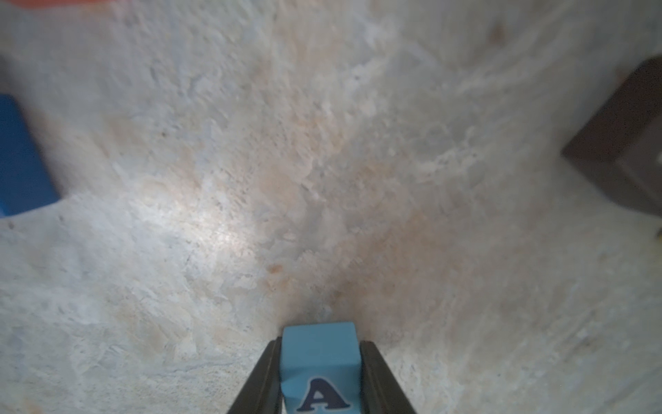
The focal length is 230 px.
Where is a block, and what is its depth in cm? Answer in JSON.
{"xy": [320, 354], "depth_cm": 8.4}
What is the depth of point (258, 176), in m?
0.078
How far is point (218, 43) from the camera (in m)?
0.065
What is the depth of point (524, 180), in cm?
7.9
